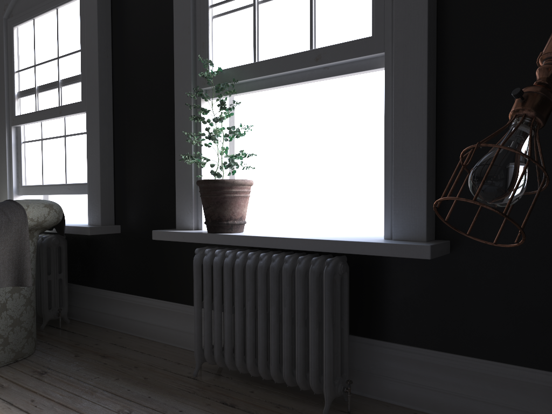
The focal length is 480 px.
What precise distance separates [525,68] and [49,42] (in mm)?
4153

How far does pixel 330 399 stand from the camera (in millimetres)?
2486

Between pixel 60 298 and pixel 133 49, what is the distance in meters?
2.32

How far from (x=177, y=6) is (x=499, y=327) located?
2.91 meters

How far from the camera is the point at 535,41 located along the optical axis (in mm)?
2200

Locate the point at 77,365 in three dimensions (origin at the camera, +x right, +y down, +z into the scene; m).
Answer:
(-1.35, 1.02, 3.26)

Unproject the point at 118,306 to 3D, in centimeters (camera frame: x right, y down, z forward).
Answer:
(-135, 77, 412)

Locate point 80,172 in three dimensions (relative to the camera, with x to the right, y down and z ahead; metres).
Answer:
(-1.79, -0.40, 4.39)

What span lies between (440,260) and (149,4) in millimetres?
2967

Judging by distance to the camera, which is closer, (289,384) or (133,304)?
(289,384)

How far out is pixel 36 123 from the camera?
4.83 metres

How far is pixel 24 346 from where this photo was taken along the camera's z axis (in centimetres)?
339

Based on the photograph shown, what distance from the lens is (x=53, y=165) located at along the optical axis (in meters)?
4.66

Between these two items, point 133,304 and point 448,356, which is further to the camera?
point 133,304

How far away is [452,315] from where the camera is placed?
2.46 metres

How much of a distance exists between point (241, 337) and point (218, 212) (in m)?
0.78

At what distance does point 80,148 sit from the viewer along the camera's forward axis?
4.38 m

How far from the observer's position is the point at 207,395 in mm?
2754

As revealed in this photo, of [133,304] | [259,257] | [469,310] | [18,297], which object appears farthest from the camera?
[133,304]

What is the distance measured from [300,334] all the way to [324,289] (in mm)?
310

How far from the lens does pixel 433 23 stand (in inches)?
95.3

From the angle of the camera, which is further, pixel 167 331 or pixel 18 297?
pixel 167 331

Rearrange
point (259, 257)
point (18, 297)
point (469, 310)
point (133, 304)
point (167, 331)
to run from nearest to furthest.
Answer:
point (469, 310), point (259, 257), point (18, 297), point (167, 331), point (133, 304)
